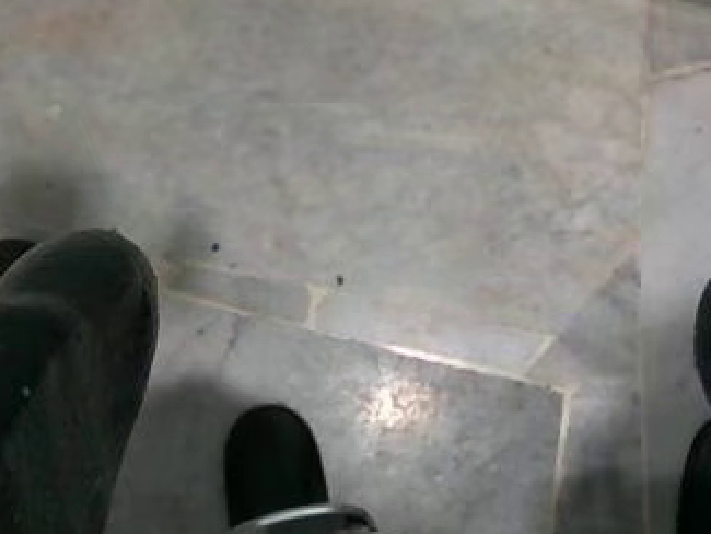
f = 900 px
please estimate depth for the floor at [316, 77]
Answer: 68.1 cm from the camera.
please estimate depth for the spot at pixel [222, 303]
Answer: 66.5 cm from the camera.
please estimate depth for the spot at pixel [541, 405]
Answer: 68.2 cm from the camera.
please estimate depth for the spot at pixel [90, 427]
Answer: 8.4 cm from the camera.
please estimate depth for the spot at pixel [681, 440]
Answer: 68.8 cm from the camera.
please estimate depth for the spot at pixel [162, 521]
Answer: 65.5 cm from the camera.
